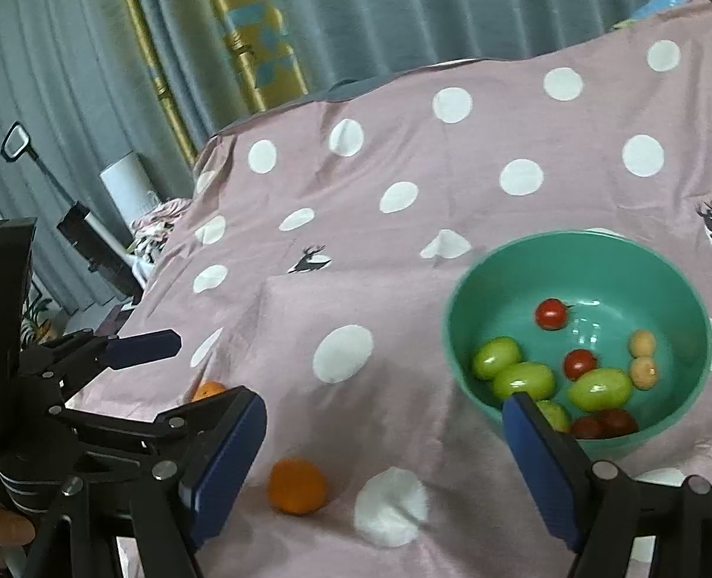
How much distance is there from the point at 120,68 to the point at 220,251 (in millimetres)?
1048

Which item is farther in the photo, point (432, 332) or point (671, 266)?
point (432, 332)

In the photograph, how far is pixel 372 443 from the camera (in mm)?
278

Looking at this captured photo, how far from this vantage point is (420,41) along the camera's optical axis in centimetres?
82.3

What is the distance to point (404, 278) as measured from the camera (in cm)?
39.6

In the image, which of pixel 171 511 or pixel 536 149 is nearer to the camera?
pixel 171 511

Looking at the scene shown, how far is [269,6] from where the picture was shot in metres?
0.839

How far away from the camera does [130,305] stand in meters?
1.513

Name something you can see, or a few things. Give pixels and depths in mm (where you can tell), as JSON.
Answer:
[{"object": "orange fruit", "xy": [298, 486], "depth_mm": 232}, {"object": "green bowl", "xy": [469, 381]}]

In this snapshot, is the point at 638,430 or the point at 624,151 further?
the point at 624,151

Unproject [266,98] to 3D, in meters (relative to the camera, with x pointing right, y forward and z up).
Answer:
(-0.288, 0.987, 0.588)

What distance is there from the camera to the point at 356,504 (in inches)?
9.20

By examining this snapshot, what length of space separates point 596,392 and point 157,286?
72.7 centimetres

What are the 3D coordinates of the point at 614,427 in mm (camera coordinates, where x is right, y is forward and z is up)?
(180, 191, -97)

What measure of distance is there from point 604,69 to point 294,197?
63.3 cm

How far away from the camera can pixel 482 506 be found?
0.667ft

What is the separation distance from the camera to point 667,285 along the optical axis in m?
0.215

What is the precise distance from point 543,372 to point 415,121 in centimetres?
50.1
